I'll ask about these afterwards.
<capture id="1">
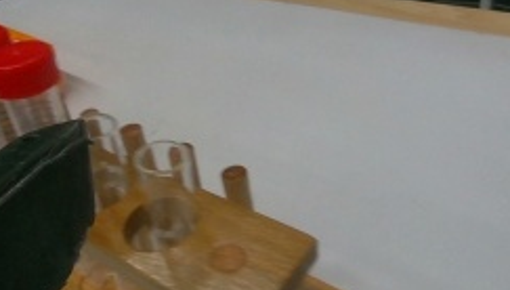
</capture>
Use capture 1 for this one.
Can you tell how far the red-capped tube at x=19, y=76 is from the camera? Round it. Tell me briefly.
Estimated at 5 inches.

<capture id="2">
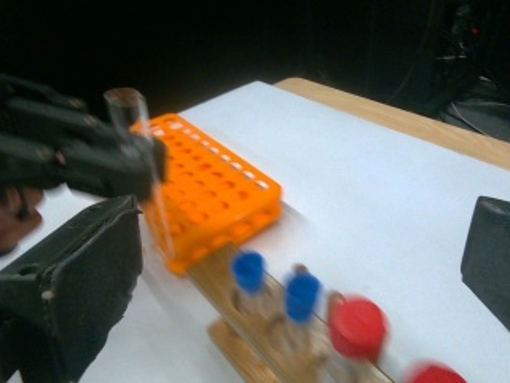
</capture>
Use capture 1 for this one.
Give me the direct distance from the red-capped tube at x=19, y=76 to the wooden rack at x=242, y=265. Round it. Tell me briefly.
My estimate is 3 inches.

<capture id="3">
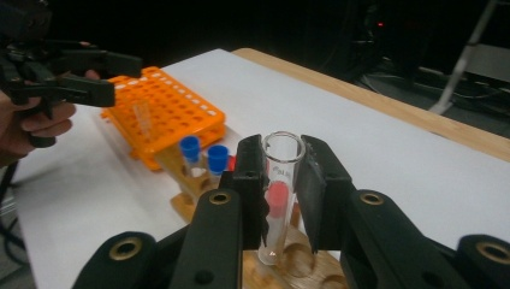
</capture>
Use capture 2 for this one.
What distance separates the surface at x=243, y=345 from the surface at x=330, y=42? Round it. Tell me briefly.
I'd say 62 inches.

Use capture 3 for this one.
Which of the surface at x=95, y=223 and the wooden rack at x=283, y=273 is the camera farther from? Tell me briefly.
My answer is the surface at x=95, y=223.

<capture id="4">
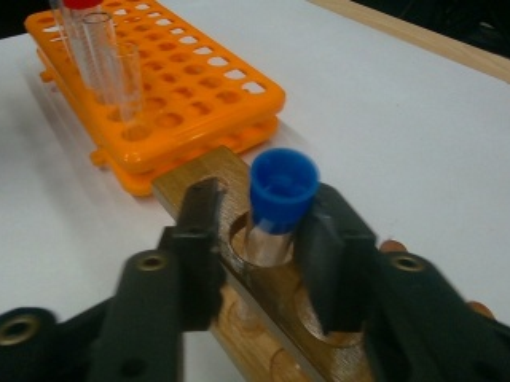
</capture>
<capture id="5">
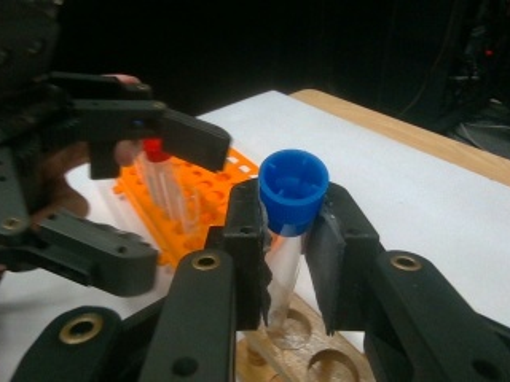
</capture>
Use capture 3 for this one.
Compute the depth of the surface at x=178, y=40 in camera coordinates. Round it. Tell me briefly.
Somewhere near 49 inches.

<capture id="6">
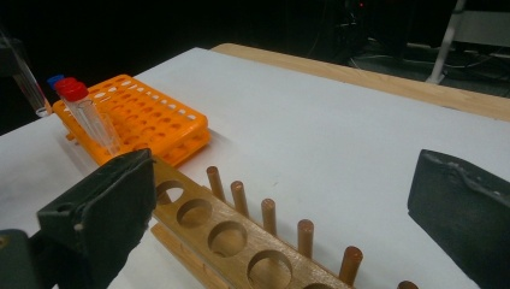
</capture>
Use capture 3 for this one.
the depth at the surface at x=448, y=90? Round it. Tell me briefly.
58 inches or so.

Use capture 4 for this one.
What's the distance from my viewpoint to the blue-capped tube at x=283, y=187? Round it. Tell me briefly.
Close to 3 inches.

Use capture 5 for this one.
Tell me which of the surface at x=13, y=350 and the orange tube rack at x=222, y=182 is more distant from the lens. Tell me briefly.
The orange tube rack at x=222, y=182 is farther.

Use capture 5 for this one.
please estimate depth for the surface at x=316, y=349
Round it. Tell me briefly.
6 inches or so.

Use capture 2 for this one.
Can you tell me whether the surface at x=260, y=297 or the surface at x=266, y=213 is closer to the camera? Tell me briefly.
The surface at x=260, y=297 is nearer.

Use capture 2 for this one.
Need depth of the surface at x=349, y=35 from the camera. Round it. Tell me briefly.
I'd estimate 59 inches.

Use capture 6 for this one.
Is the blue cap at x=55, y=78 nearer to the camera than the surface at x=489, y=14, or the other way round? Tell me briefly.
The blue cap at x=55, y=78 is closest.

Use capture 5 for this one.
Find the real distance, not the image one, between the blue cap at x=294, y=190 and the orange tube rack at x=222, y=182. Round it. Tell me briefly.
It's about 11 inches.

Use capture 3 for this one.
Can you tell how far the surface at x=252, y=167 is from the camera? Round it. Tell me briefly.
The camera is 3 inches from the surface at x=252, y=167.

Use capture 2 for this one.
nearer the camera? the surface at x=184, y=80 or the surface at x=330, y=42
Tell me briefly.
The nearer one is the surface at x=184, y=80.

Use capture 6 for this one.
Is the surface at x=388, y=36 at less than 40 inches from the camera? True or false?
False.

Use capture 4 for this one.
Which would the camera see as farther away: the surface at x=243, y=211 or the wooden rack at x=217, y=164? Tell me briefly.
Farther: the wooden rack at x=217, y=164

